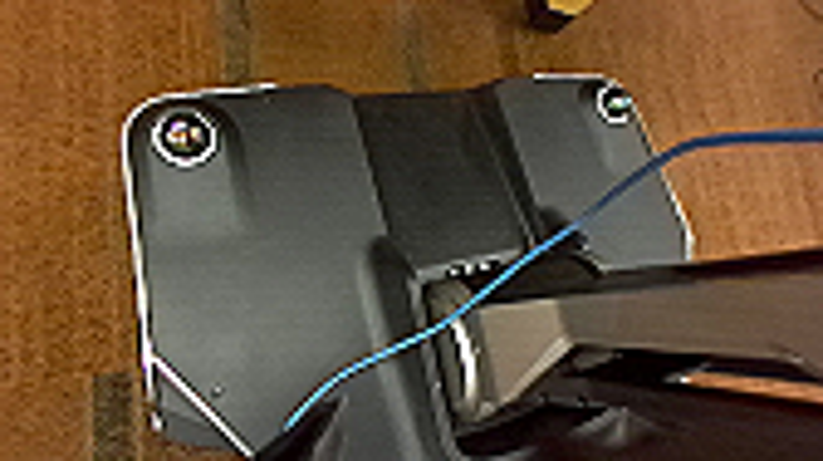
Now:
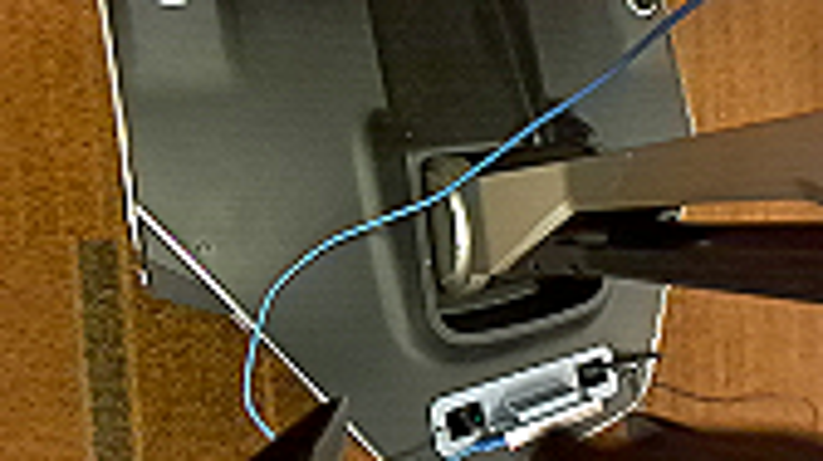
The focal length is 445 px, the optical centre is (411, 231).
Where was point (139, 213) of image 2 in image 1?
[155, 361]
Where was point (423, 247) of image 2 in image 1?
[432, 374]
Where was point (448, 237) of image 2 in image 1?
[454, 361]
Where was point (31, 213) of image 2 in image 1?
[49, 353]
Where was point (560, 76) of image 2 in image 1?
[550, 188]
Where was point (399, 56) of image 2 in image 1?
[395, 183]
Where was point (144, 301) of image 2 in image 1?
[155, 434]
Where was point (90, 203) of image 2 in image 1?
[107, 336]
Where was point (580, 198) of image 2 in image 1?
[577, 333]
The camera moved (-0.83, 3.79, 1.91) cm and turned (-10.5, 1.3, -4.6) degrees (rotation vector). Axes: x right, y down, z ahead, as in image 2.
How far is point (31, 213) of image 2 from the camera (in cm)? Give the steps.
Match in image 1: (49, 353)
Lens distortion: small
With the camera's turn undone = (49, 353) rotated by (10.5, -1.3, 4.6) degrees = (37, 241)
Disparity in y = 241 - 213 = 28 px
Pixels from centre = 241 - 231 = 10 px
Depth = (focal length × move down - pixels from centre × move ahead) / disparity = (445 × 3.79 - 10 × 1.91) / 28 = (1686.55 - 19.1) / 28 = 1667.45 / 28 = 59.6 cm
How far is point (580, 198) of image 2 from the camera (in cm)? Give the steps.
Match in image 1: (577, 333)
Lens distortion: small
With the camera's turn undone = (577, 333) rotated by (10.5, -1.3, 4.6) degrees = (556, 261)
Disparity in y = 261 - 198 = 63 px
Pixels from centre = 261 - 231 = 30 px
Depth = (focal length × move down - pixels from centre × move ahead) / disparity = (445 × 3.79 - 30 × 1.91) / 63 = (1686.55 - 57.3) / 63 = 1629.25 / 63 = 25.9 cm
